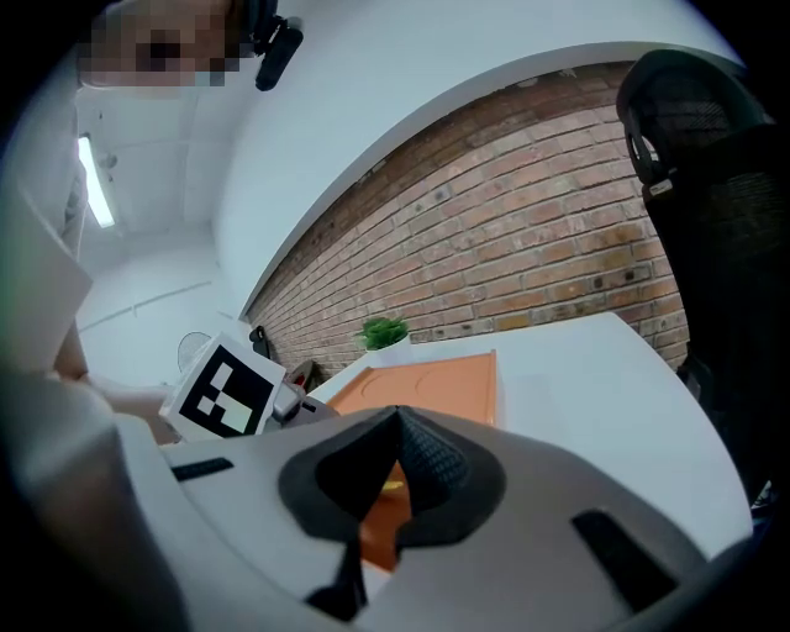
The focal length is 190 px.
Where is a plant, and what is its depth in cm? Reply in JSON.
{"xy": [379, 332], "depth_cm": 40.3}
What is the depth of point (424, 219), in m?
0.624
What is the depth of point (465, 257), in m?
0.590
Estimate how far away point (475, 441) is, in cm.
6.4
